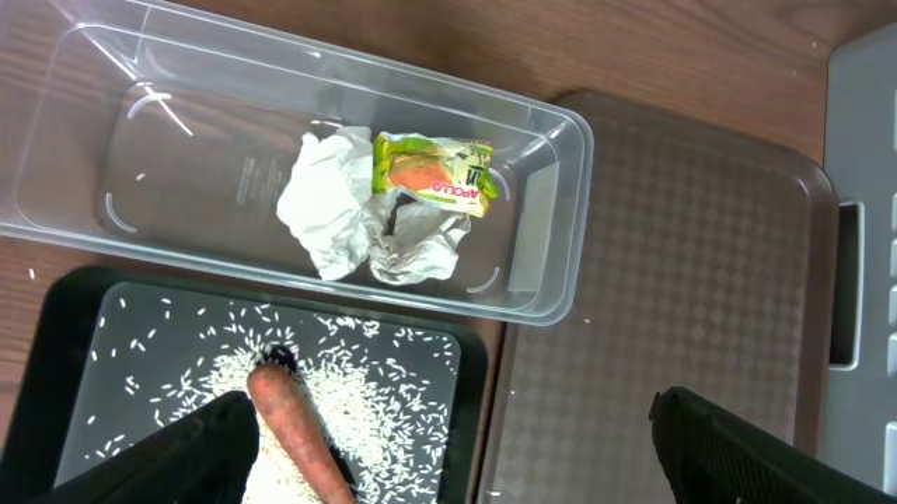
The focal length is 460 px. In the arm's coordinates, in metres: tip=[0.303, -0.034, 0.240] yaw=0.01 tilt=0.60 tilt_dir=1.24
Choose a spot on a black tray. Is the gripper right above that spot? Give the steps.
Black tray: at (60, 350)
Where the gripper would land: (373, 333)
Error right in the picture ≈ -0.194 m
Error up in the picture ≈ -0.010 m
Picture right, in the arm's axes = (cos(yaw), sin(yaw)) = (cos(0.01), sin(0.01)) = (1.000, 0.010)
Picture up, in the arm's axes = (-sin(yaw), cos(yaw)) = (-0.010, 1.000)
Move = error right × picture right + error up × picture up = -0.194 × (1.000, 0.010) + (-0.010) × (-0.010, 1.000) = (-0.194, -0.012) m
Goal = tip + move = (0.303, -0.034) + (-0.194, -0.012) = (0.109, -0.046) m
Length of the move = √((-0.194)² + (-0.012)²) = 0.194 m
Lined up (within 0.02 m)? 0.194 ≥ 0.02, so no
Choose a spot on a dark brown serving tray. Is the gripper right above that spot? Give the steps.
Dark brown serving tray: at (702, 312)
Where the gripper would land: (373, 333)
Error right in the picture ≈ 0.282 m
Error up in the picture ≈ 0.016 m
Picture right, in the arm's axes = (cos(yaw), sin(yaw)) = (cos(0.01), sin(0.01)) = (1.000, 0.010)
Picture up, in the arm's axes = (-sin(yaw), cos(yaw)) = (-0.010, 1.000)
Move = error right × picture right + error up × picture up = 0.282 × (1.000, 0.010) + 0.016 × (-0.010, 1.000) = (0.282, 0.019) m
Goal = tip + move = (0.303, -0.034) + (0.282, 0.019) = (0.585, -0.015) m
Length of the move = √(0.282² + 0.019²) = 0.283 m
Lined up (within 0.02 m)? 0.283 ≥ 0.02, so no
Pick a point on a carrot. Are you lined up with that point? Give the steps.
Carrot: at (275, 392)
Where the gripper would land: (373, 333)
Error right in the picture ≈ -0.062 m
Error up in the picture ≈ -0.035 m
Picture right, in the arm's axes = (cos(yaw), sin(yaw)) = (cos(0.01), sin(0.01)) = (1.000, 0.010)
Picture up, in the arm's axes = (-sin(yaw), cos(yaw)) = (-0.010, 1.000)
Move = error right × picture right + error up × picture up = -0.062 × (1.000, 0.010) + (-0.035) × (-0.010, 1.000) = (-0.062, -0.036) m
Goal = tip + move = (0.303, -0.034) + (-0.062, -0.036) = (0.241, -0.070) m
Length of the move = √((-0.062)² + (-0.036)²) = 0.072 m
Lined up (within 0.02 m)? 0.072 ≥ 0.02, so no
